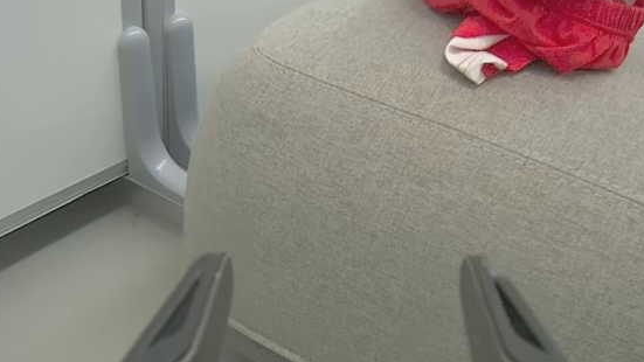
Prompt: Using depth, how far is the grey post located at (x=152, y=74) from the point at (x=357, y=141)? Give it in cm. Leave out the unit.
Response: 40.8

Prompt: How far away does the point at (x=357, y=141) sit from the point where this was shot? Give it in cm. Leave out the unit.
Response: 35.5

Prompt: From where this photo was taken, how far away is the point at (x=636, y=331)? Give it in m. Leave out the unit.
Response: 0.293

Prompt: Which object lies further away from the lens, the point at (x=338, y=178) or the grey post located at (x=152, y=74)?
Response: grey post located at (x=152, y=74)

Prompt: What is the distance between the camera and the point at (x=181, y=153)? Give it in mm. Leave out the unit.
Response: 745

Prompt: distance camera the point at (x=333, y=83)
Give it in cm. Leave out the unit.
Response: 37.1

